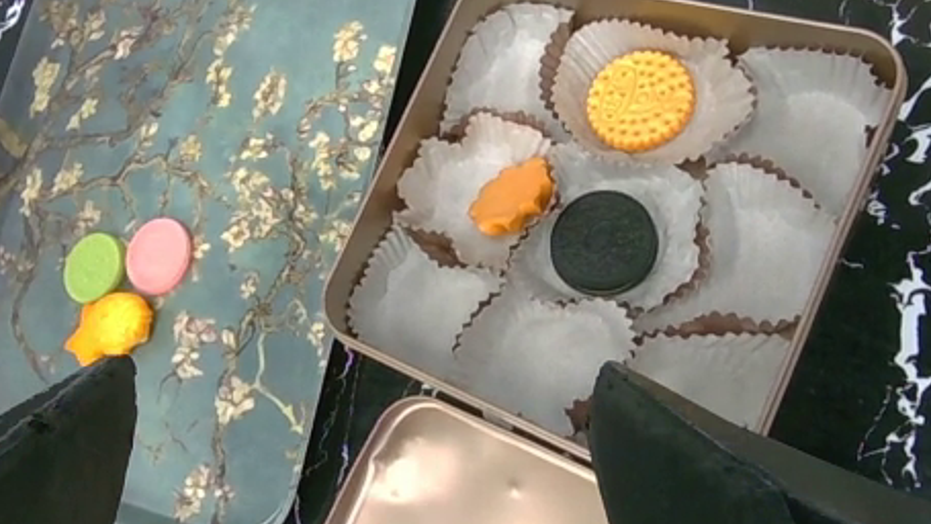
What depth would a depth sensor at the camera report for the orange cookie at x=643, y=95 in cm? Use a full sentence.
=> The distance from the camera to the orange cookie at x=643, y=95 is 36.0 cm.
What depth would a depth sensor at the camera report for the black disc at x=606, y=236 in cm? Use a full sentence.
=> The distance from the camera to the black disc at x=606, y=236 is 35.0 cm.
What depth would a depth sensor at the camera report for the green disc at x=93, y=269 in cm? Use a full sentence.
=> The distance from the camera to the green disc at x=93, y=269 is 47.9 cm.
